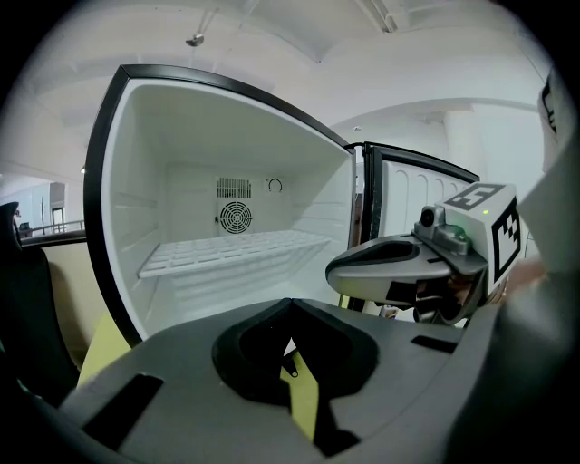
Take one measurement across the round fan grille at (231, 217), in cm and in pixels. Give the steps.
Real size ≈ 8.4 cm
Edges: (219, 217), (252, 217)
Apparent size = 252 - 219 = 33 px
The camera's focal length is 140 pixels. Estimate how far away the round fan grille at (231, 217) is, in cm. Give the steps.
Depth = focal length · real size / apparent size = 140 · 8.4 / 33 = 35.6 cm
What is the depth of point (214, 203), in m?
0.30
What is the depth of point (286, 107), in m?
0.15
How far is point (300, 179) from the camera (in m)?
0.39
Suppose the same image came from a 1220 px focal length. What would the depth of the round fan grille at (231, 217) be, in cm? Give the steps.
Depth = focal length · real size / apparent size = 1220 · 8.4 / 33 = 310.5 cm
